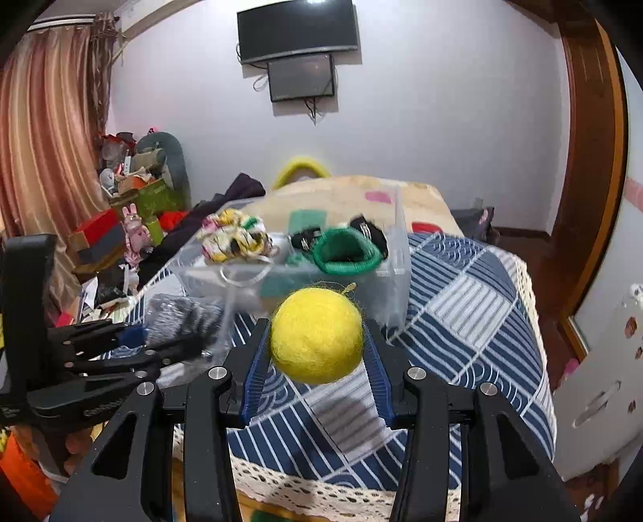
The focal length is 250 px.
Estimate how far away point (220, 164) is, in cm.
161.8
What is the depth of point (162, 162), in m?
1.443
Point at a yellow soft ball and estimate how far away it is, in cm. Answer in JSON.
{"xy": [316, 334], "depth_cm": 9.9}
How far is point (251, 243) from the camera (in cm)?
24.3
